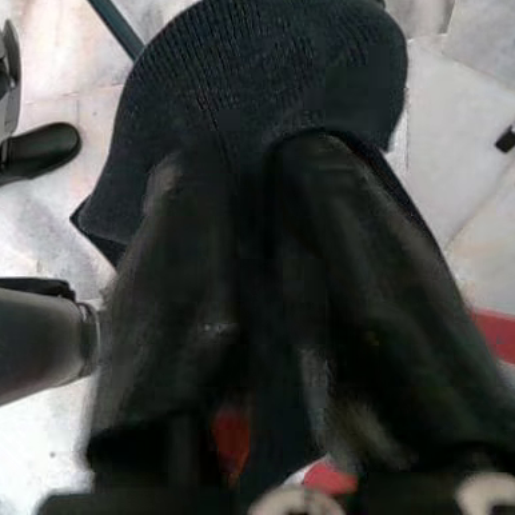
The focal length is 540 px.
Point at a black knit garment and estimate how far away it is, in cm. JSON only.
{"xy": [264, 64], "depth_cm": 8.8}
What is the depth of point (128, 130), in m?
0.103
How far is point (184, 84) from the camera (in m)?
0.090
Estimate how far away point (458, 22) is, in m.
0.811
